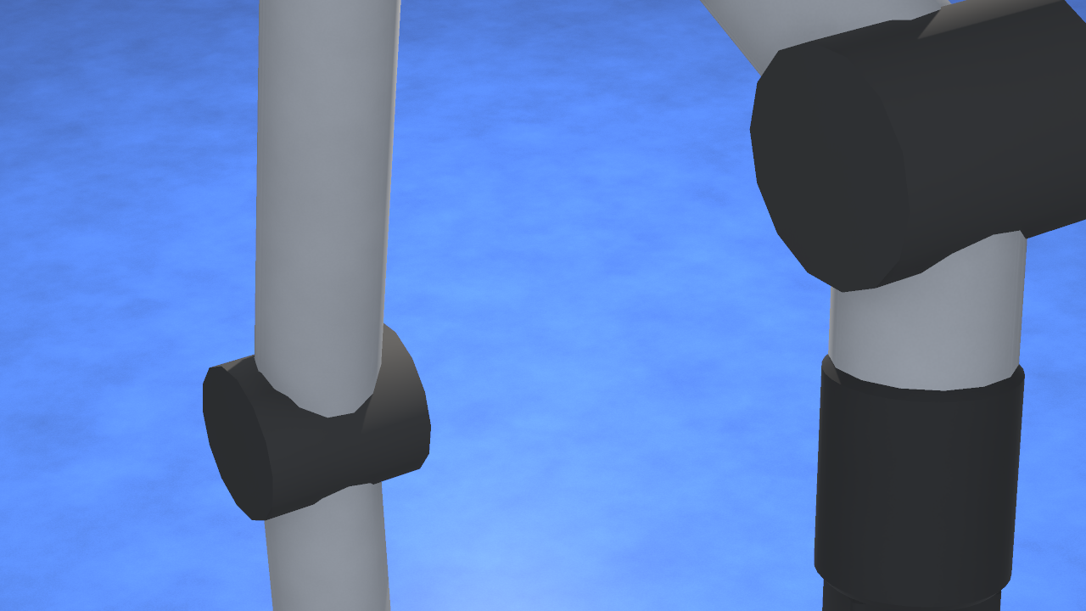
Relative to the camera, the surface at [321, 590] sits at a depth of 1129 mm.
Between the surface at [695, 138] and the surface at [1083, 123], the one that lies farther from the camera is the surface at [695, 138].
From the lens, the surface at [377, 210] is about 1030 mm away.
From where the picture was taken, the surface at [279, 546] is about 1127 mm away.
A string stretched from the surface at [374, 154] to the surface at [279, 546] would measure 219 mm.
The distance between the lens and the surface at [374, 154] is 1009 mm.
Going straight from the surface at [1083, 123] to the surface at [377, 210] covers 405 mm.
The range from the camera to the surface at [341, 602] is 1134 mm.
